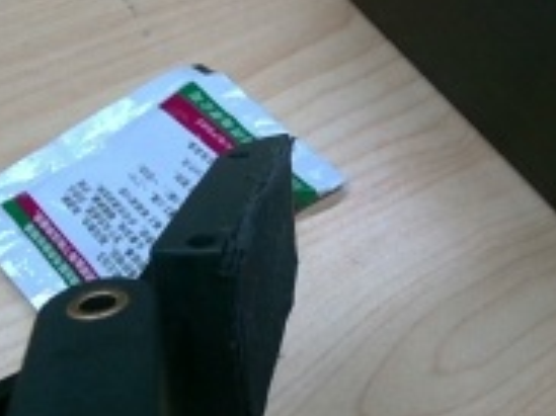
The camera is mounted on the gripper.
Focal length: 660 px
how much behind pixel [123, 332] is pixel [53, 192]
In inches, please. Roughly is fine. Return JSON.
Answer: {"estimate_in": 5}
Does the silver printed foil sachet at pixel [135, 183] lie farther from the camera than pixel [299, 411]? Return JSON.
Answer: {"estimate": true}
If you measured straight from pixel [511, 341] to the silver printed foil sachet at pixel [135, 183] with a ruler, what would you get (inches)? Roughly is fine. Return JSON.
Answer: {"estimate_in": 4}
Distance, pixel [299, 71] to pixel [53, 192] (inches)? Roughly is fine. Return JSON.
Answer: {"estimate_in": 3}
For this image, determine the depth of pixel [101, 256]. In inches, please. Roughly is fine. Return JSON.
Answer: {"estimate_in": 7}
